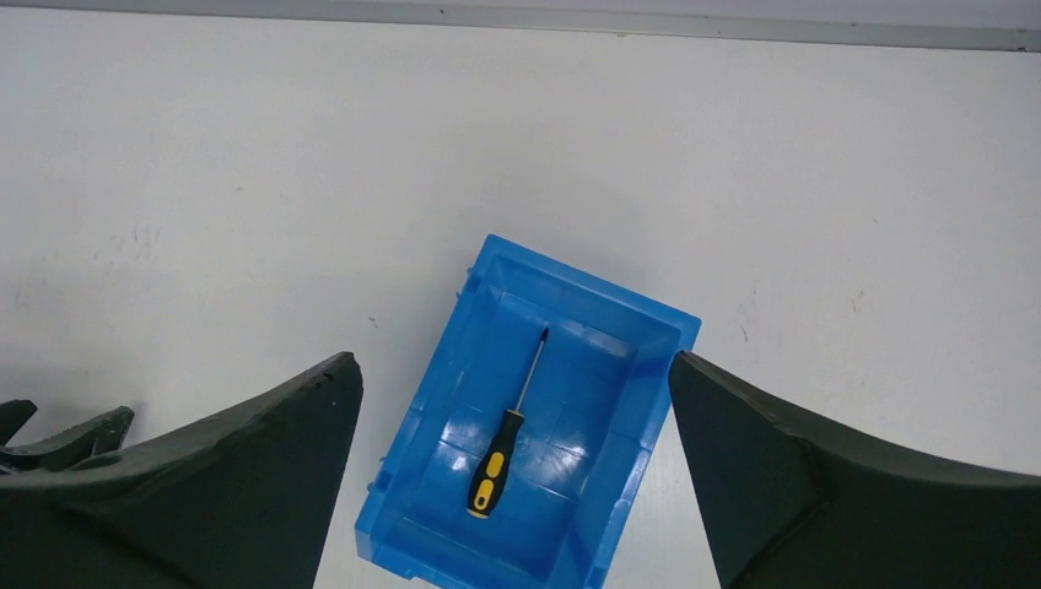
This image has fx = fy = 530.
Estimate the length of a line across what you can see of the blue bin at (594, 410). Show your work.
True size ≈ 14.9 cm
Opposite edges: (416, 392), (639, 483)
Size in pixels = √((639 - 416)² + (483 - 392)²) = 241 px
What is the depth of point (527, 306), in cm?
45.2
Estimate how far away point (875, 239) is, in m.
0.47
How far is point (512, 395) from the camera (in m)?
0.44
